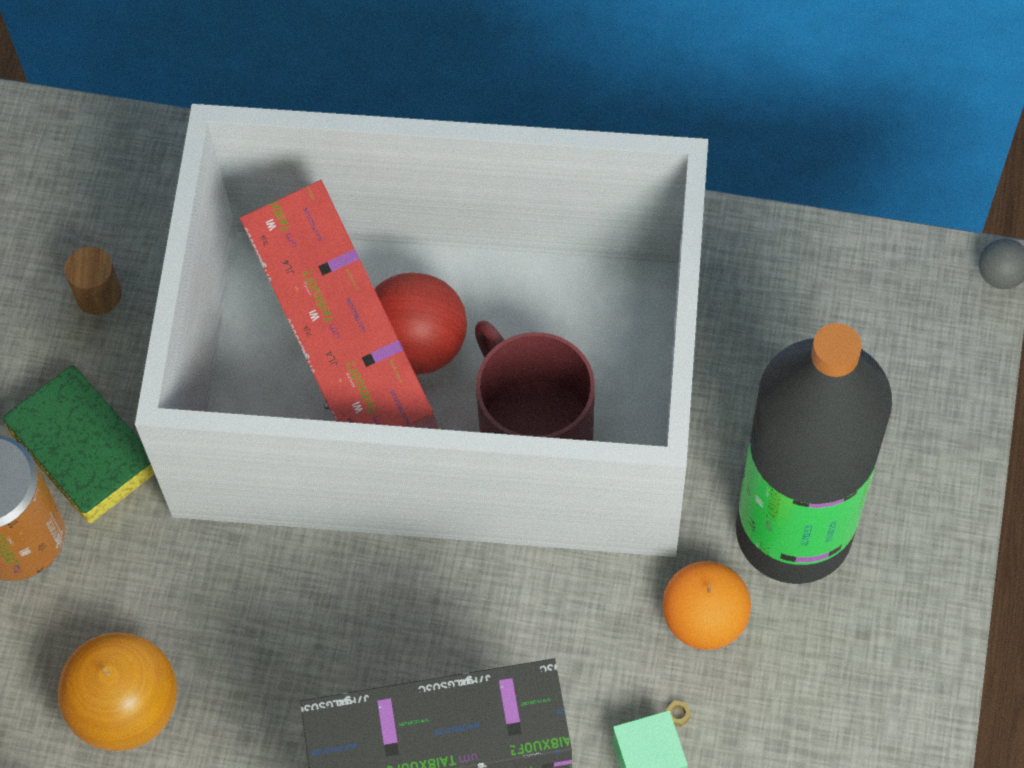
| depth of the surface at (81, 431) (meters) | 1.77 |
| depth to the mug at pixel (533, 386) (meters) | 1.80 |
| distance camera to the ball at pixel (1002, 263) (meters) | 1.80 |
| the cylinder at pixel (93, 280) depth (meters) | 1.80 |
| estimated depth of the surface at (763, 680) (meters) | 1.70 |
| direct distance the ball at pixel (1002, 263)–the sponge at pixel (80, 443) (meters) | 0.72 |
